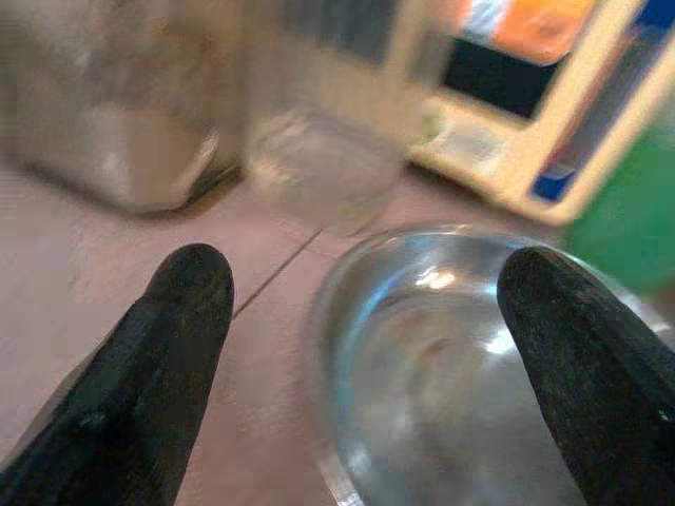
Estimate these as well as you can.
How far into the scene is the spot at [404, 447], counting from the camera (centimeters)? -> Maybe 14.9 cm.
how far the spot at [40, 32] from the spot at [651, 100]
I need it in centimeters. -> Close to 25.0 cm.
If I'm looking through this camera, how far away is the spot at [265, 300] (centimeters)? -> Around 18.6 cm.
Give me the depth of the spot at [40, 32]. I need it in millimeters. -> 151 mm.
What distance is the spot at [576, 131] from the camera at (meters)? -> That's 0.208 m.
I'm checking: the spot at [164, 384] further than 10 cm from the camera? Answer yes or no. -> no
